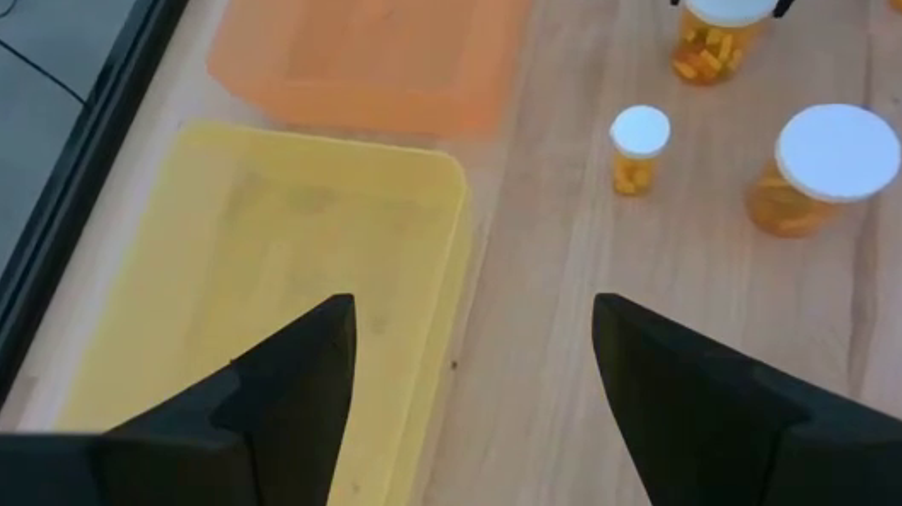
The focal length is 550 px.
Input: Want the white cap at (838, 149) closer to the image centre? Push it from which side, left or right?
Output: right
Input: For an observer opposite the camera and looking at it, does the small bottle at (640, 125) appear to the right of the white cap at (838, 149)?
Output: yes
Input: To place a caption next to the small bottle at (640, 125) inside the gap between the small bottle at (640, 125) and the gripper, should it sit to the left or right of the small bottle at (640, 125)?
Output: left
